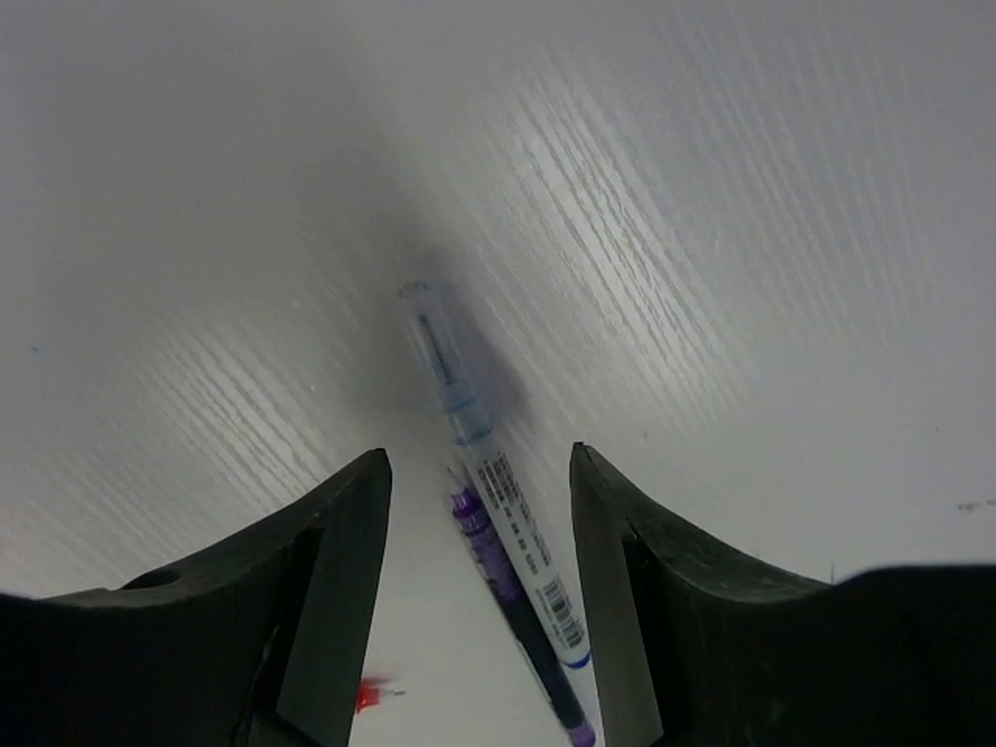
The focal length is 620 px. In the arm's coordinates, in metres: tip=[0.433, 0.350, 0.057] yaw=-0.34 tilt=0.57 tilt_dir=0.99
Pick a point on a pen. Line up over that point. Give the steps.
Pen: at (492, 475)
Where the gripper would land: (471, 426)
Gap right in the picture ≈ 0.005 m
Gap up in the picture ≈ -0.015 m
Picture right, in the arm's axes = (cos(yaw), sin(yaw)) = (cos(-0.34), sin(-0.34)) = (0.943, -0.333)
Picture up, in the arm's axes = (-sin(yaw), cos(yaw)) = (0.333, 0.943)
Move = gap right × picture right + gap up × picture up = 0.005 × (0.943, -0.333) + (-0.015) × (0.333, 0.943) = (0.000, -0.016) m
New position = tip + move = (0.433, 0.350) + (0.000, -0.016) = (0.433, 0.334) m
Length of the move = √(0.000² + (-0.016)²) = 0.016 m
Lined up already (within 0.02 m)? 0.016 < 0.02, so yes
